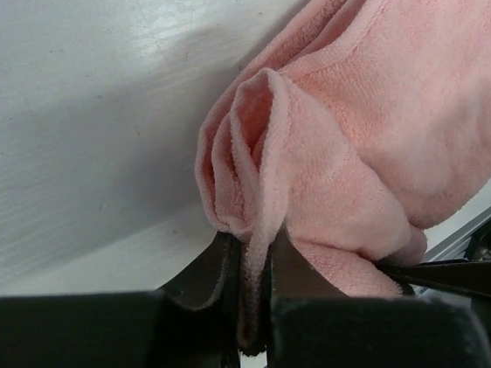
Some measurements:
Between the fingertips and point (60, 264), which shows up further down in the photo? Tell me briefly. In the photo, point (60, 264) appears further down.
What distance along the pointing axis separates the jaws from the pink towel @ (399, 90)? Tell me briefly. 43 millimetres more.
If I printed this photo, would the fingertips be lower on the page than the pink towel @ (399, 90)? Yes.
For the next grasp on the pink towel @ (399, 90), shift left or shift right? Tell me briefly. Right, that's it.
